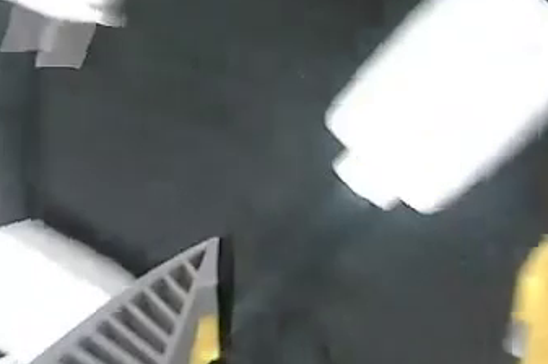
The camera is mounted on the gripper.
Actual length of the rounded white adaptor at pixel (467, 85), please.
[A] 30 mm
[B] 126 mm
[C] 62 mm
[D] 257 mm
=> C
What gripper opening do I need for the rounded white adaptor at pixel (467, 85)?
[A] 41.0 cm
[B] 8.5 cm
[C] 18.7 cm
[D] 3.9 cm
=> D
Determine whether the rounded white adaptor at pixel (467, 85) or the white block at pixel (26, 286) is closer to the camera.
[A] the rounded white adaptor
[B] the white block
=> A
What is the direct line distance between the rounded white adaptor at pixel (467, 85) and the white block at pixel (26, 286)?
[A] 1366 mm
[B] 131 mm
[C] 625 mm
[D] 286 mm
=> B
